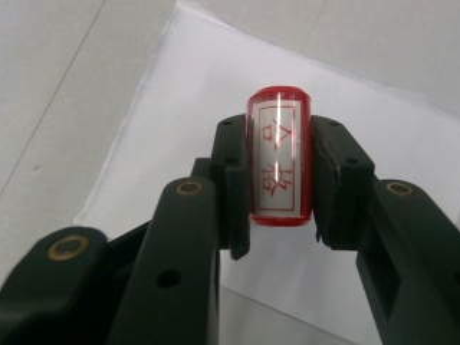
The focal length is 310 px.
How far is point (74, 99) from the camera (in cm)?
13.7
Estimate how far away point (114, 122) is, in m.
0.137
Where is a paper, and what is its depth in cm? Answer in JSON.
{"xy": [384, 121], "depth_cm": 14.1}
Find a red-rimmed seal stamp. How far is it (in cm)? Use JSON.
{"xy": [279, 168], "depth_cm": 10.3}
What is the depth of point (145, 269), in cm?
5.6
